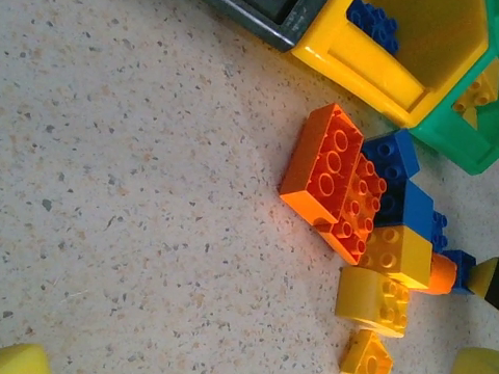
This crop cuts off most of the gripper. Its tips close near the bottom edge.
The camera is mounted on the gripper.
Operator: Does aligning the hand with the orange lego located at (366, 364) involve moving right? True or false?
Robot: True.
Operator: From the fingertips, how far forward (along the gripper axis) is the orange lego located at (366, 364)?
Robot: It's 11.2 centimetres.
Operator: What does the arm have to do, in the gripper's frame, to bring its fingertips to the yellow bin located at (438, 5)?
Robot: 12.6 centimetres right, 7.8 centimetres up and 24.1 centimetres forward to reach the yellow bin located at (438, 5).
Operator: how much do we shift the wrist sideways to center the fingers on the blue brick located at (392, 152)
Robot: 9.2 centimetres right, approximately.
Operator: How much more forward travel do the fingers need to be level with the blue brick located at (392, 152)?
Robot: Close to 18.6 centimetres.
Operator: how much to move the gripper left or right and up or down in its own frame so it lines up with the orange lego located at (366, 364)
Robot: In the gripper frame, pointing the fingers straight at the orange lego located at (366, 364) calls for a shift of 7.1 centimetres right and 11.7 centimetres down.
